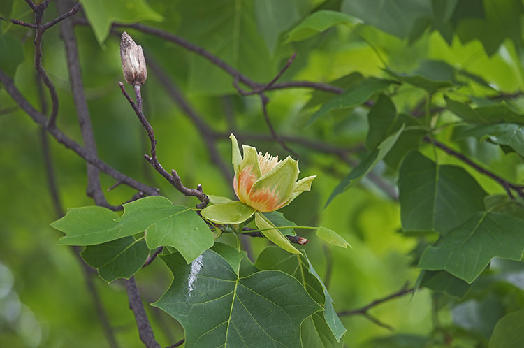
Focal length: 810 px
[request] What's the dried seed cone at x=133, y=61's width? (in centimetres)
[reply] Approximately 1.5 cm.
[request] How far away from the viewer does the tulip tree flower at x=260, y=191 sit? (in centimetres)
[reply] Approximately 54.9 cm.
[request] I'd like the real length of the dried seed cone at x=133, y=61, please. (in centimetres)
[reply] Approximately 3.5 cm.
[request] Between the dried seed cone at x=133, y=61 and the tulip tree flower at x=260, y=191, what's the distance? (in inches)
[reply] Approximately 4.8 in.
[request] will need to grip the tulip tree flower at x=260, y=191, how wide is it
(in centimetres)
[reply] Approximately 5.1 cm.
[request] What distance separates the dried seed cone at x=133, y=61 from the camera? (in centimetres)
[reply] Approximately 52.1 cm.
